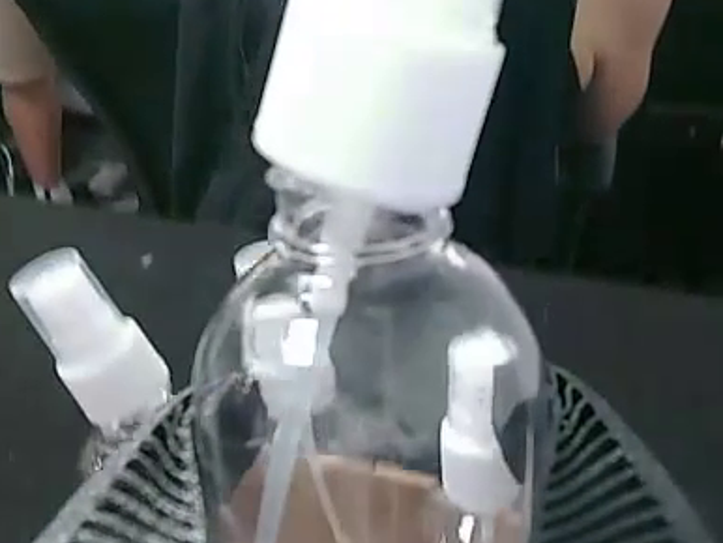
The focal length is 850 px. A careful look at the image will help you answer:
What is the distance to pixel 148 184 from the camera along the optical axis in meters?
0.757

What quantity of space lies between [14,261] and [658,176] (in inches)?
59.61

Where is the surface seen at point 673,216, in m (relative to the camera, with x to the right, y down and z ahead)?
(0.683, -0.121, 1.823)

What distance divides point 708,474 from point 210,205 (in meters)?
0.406

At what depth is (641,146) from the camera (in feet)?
5.800

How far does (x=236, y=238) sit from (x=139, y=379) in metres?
0.340

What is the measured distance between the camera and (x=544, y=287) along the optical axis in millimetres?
453

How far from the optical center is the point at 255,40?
1.983 feet

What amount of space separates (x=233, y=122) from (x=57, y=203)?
0.452 feet

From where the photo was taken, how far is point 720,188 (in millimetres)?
1757

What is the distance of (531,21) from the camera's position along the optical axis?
0.606m

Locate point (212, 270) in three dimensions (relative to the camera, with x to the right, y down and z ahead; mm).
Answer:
(-89, -1, 520)

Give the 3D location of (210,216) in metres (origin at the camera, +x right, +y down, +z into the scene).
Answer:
(-0.108, -0.040, 0.622)

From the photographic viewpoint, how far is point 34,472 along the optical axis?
0.383 meters

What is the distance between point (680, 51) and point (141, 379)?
164.9 centimetres

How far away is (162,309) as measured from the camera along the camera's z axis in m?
0.487

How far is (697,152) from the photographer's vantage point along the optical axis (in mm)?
1736
